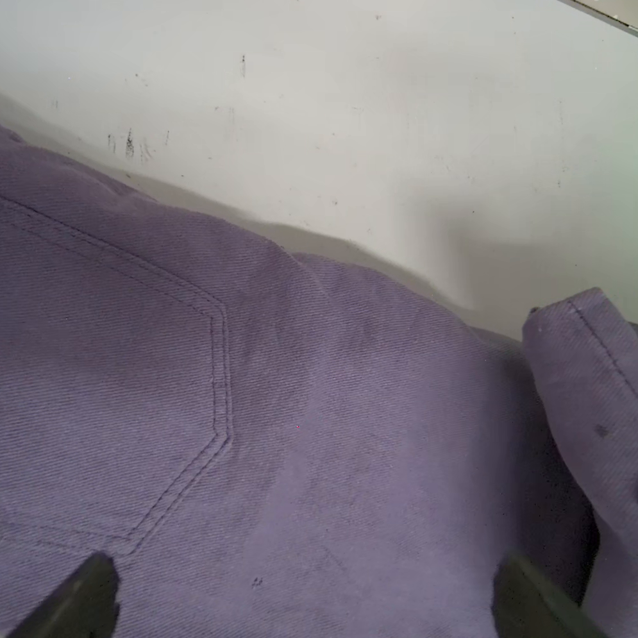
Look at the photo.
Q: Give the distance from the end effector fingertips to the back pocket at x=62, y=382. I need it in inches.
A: 5.5 inches
